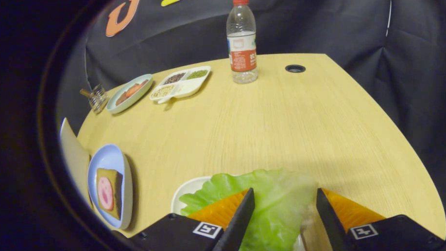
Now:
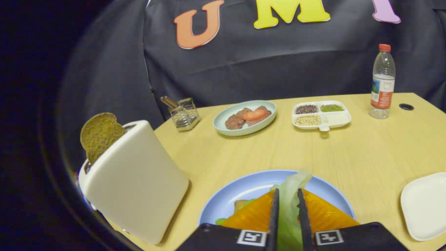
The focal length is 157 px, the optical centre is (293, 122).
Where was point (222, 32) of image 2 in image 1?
[136, 16]
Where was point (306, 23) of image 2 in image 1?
out of view
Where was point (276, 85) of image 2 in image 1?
[173, 56]
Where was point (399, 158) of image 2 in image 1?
[217, 135]
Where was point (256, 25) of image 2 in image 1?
[163, 3]
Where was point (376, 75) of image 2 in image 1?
[228, 33]
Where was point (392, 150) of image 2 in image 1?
[216, 124]
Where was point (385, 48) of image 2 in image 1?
[239, 1]
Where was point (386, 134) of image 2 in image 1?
[229, 102]
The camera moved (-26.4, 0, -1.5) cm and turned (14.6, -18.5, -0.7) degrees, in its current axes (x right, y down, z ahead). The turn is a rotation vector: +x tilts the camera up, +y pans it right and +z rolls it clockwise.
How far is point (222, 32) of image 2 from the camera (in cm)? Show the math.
Match in image 1: (136, 16)
Lens distortion: too large to triangulate
Depth ≈ 57.4 cm
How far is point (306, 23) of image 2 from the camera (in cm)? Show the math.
Match in image 1: out of view, so can't triangulate
Depth ≈ 56.9 cm
